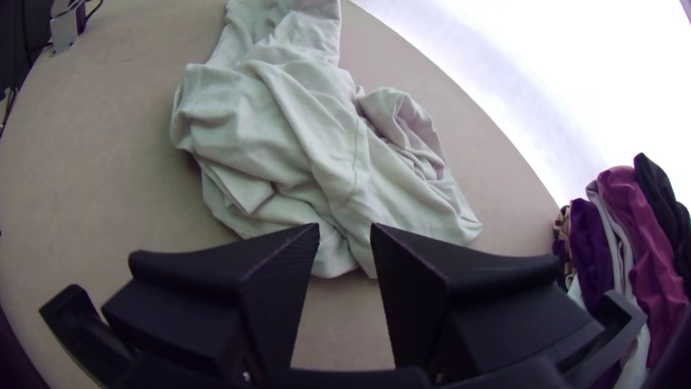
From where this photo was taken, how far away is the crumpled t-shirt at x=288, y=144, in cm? 13.3 centimetres
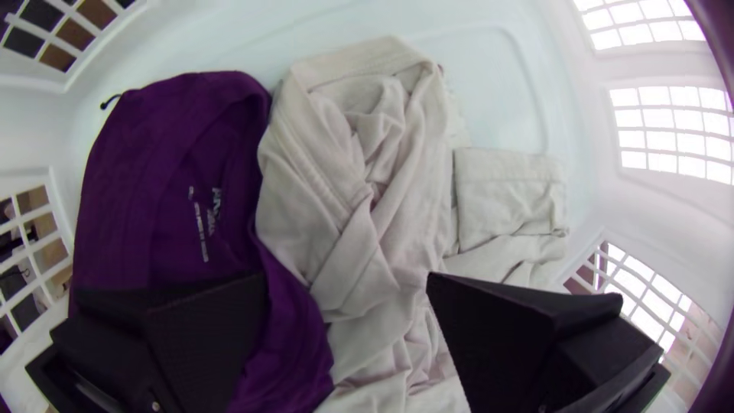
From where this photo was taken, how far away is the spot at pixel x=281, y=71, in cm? 12.6 centimetres
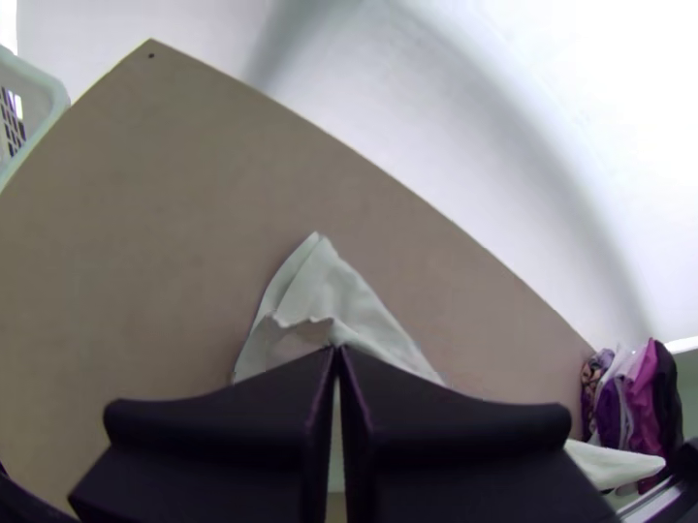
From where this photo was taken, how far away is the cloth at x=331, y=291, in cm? 27.3 centimetres
